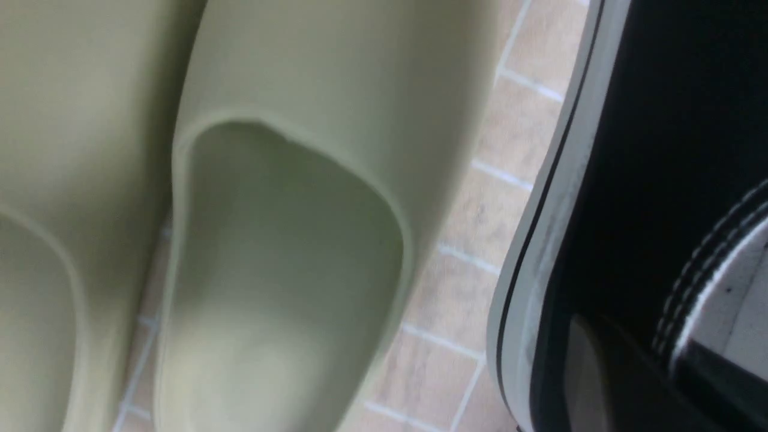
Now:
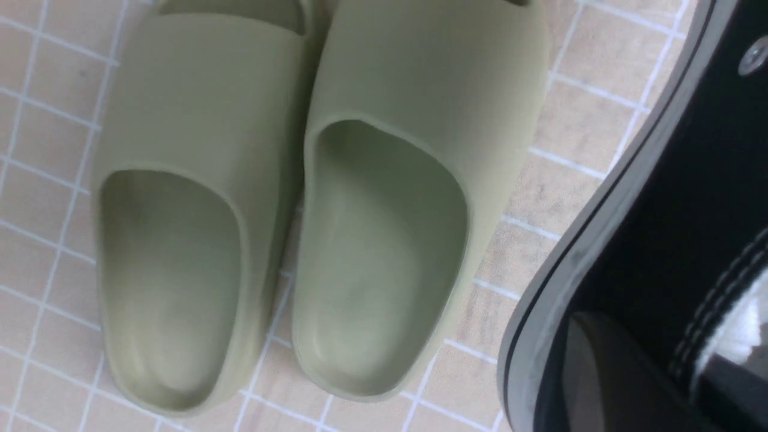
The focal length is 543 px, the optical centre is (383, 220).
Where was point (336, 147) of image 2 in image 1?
[217, 160]
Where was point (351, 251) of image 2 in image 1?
[241, 293]
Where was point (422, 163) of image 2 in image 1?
[337, 177]
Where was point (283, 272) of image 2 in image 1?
[143, 320]
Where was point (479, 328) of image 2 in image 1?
[404, 381]
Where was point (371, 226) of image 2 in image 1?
[267, 260]
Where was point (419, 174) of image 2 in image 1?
[333, 191]
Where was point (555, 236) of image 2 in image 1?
[496, 268]
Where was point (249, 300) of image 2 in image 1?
[88, 370]
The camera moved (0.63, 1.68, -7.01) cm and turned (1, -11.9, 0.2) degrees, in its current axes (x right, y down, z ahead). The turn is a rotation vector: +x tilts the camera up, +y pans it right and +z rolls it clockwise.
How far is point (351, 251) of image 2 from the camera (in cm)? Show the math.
In image 1: (241, 293)
Lens distortion: small
With the camera's turn undone = (241, 293) rotated by (-1, 11.9, -0.2) degrees = (357, 301)
Parallax in y = 301 - 251 = 50 px
Pixels from centre = 301 - 220 = 81 px
Depth = (focal length * move down - pixels from centre * move ahead) / parallax = (543 * 1.68 - 81 * (-7.01)) / 50 = (912.24 - (-567.81)) / 50 = 1480.05 / 50 = 29.6 cm
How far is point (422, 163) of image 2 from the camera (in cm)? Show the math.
In image 1: (337, 177)
Lens distortion: small
With the camera's turn undone = (337, 177) rotated by (-1, 11.9, -0.2) degrees = (450, 186)
Parallax in x = 450 - 422 = 28 px
Pixels from centre = 450 - 383 = 67 px
Depth = (focal length * move right - pixels from centre * move ahead) / parallax = (543 * 0.63 - 67 * (-7.01)) / 28 = (342.09 - (-469.67)) / 28 = 811.76 / 28 = 29.0 cm
